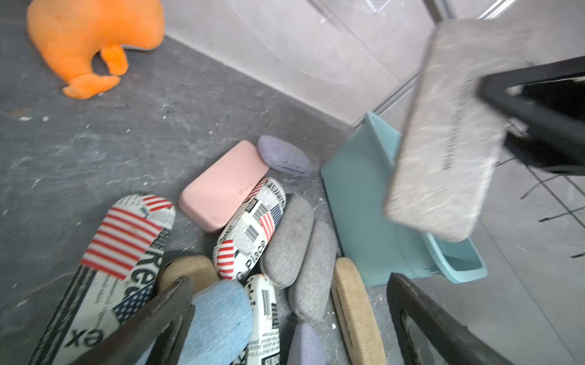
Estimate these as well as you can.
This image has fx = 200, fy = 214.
Query: Quick one: depth of the teal storage box at (363, 201)? (Unit: inches) A rough figure will do. Answer in JSON.
Result: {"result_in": 15}
Query: The blue case at (218, 319) — depth? (Unit: inches) A rough figure will do. Answer in JSON.
Result: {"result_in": 7}
Query: Out of the spot at pixel (224, 329) and the spot at pixel (76, 211), which is closer in? Answer in JSON.
Result: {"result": "spot at pixel (224, 329)"}
Query: Which object has the greater depth, the spot at pixel (248, 106) or the spot at pixel (492, 273)? Answer in JSON.
Result: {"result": "spot at pixel (492, 273)"}
